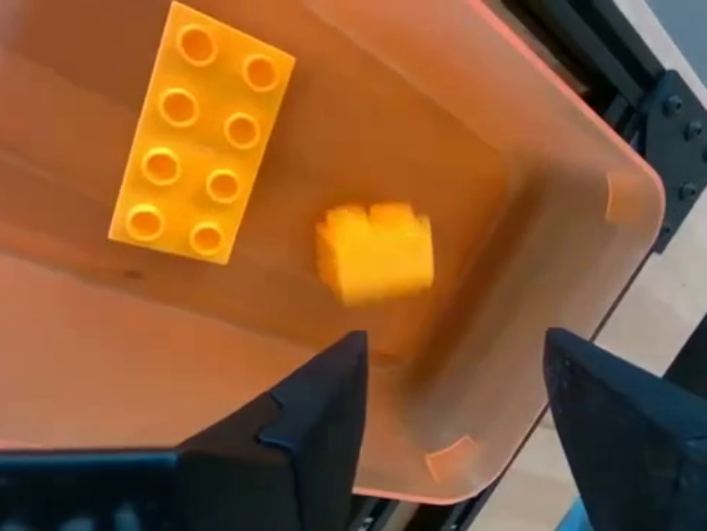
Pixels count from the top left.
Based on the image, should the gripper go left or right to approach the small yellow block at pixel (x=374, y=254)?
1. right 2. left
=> 2. left
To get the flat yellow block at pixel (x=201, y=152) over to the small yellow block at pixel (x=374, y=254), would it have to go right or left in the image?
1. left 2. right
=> 2. right
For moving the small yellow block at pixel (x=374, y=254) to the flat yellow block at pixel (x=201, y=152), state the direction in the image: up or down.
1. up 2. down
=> 1. up
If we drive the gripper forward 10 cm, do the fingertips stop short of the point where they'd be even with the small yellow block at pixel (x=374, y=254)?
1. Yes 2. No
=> 2. No
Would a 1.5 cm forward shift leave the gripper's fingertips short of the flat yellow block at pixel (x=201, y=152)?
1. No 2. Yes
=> 2. Yes
